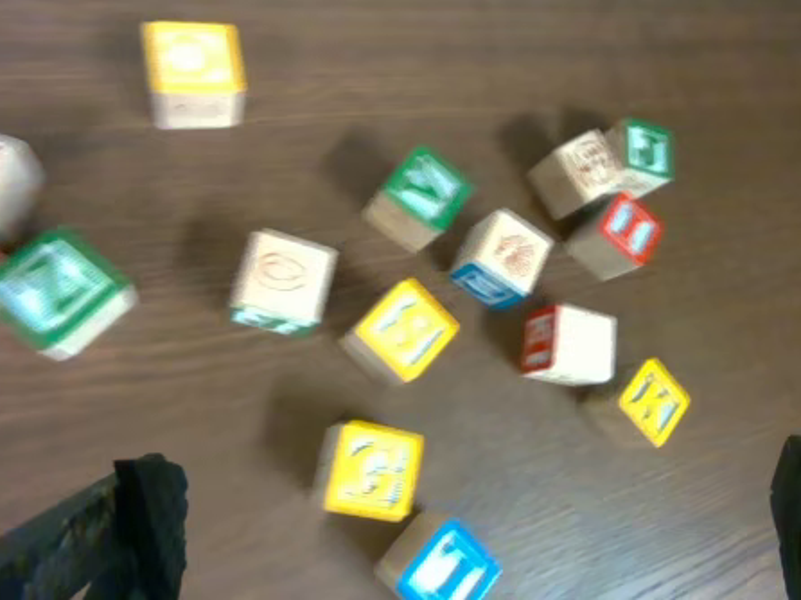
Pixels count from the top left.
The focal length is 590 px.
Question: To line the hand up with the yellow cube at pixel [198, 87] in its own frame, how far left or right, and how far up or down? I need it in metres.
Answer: left 0.101 / up 0.040

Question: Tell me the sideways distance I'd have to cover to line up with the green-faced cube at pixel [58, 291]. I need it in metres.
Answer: left 0.131

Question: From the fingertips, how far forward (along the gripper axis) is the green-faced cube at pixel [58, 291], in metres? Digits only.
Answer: 0.097

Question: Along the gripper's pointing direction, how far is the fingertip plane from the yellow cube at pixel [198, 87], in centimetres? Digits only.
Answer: 16.3

